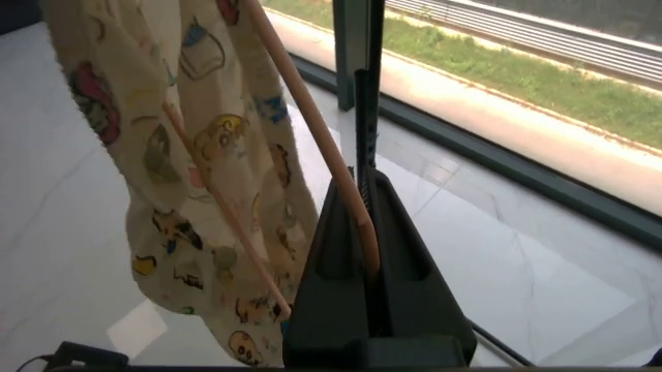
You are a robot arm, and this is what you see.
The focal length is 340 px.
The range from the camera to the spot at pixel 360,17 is 1.127 metres.
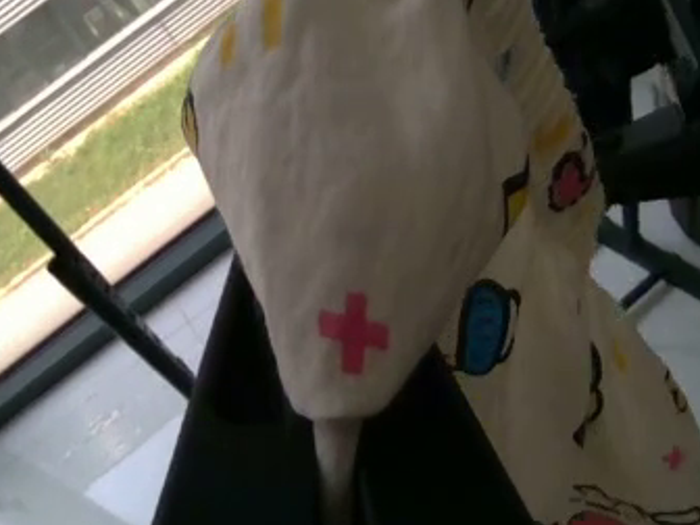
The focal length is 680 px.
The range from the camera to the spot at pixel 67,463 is 1.158 metres.
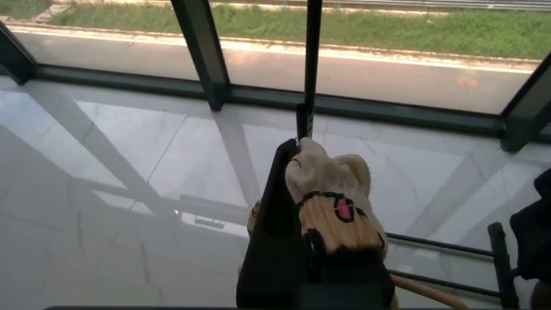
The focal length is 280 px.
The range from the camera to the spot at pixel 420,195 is 1.032 metres.
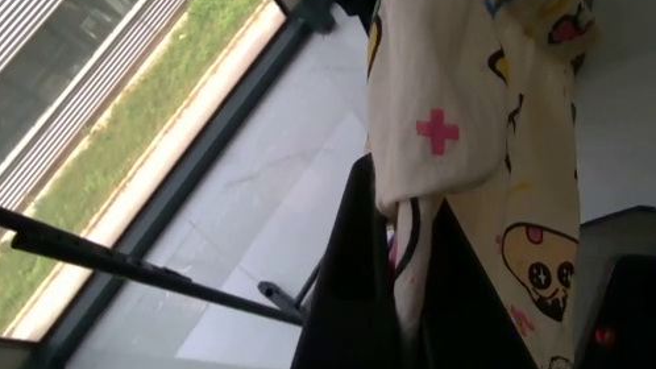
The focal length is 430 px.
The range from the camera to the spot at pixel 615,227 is 0.639 metres.
